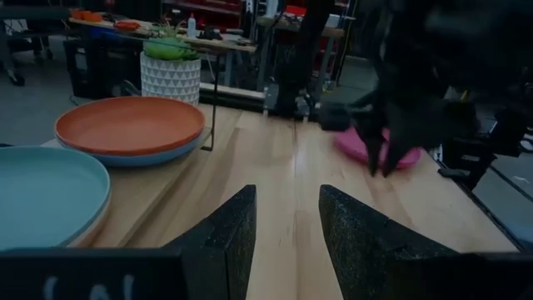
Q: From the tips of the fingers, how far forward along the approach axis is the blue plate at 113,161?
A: The blue plate at 113,161 lies ahead of the gripper tips, along the gripper axis, by 21.5 cm.
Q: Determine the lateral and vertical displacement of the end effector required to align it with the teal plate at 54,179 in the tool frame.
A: The in-plane displacement from the gripper axis to the teal plate at 54,179 amounts to 25.6 cm left and 7.8 cm down.
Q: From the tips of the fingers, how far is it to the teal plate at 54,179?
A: Distance from the claw tips to the teal plate at 54,179 is estimated at 32.2 cm.
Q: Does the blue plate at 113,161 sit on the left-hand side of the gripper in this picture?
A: yes
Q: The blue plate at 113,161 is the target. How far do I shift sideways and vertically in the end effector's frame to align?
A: The alignment correction needed for the blue plate at 113,161 in gripper coordinates is 20.5 cm left and 7.0 cm down.
